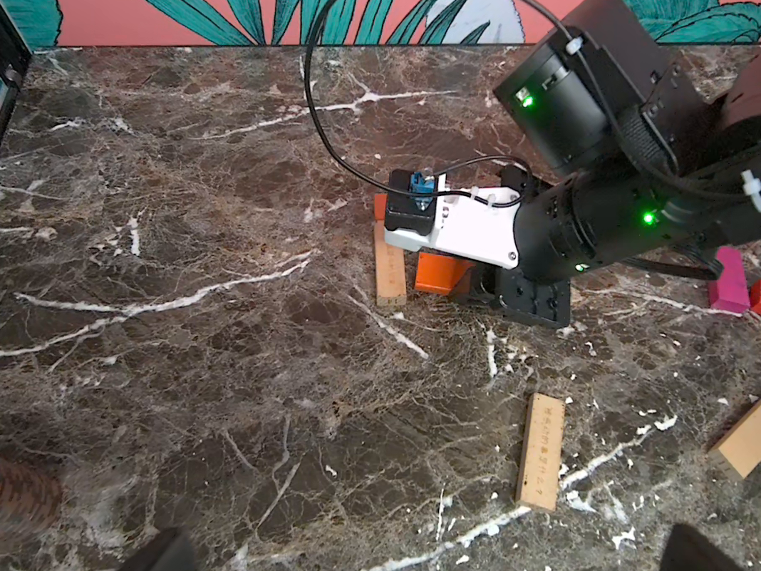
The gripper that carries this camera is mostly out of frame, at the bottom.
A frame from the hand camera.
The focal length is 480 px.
1. Estimate how much forward motion is left before the fingertips come level with the magenta block at [727, 289]. [mm] Digits only.
324
2. Is the tool tip left of the orange block at [442, 269]?
Yes.
3. What's the sideways correction so the jaws line up with the magenta block at [727, 289]? [mm] Digits only. Positive means right.
278
4. What is the depth gap between the gripper fingertips and the orange block at [442, 269], along the approach direction only? [mm] Digits only.
312
